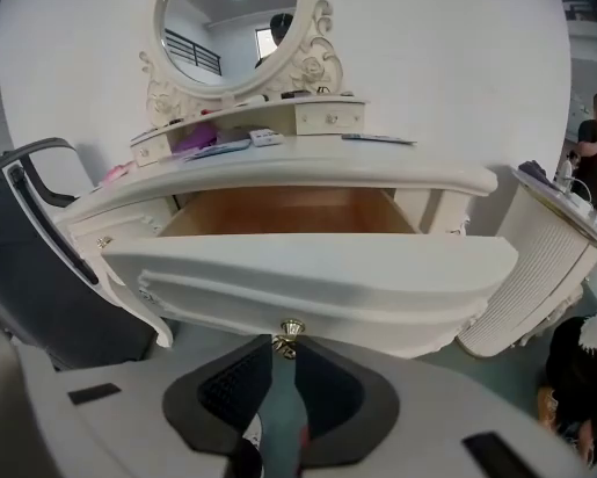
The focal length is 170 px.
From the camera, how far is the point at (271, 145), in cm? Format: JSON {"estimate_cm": 26.1}
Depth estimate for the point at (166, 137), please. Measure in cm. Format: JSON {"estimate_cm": 39.5}
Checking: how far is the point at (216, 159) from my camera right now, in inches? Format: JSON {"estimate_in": 8.6}
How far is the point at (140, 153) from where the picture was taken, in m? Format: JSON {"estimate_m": 0.400}
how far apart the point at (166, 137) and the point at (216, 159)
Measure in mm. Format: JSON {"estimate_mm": 373}
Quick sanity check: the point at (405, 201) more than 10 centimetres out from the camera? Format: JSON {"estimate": true}
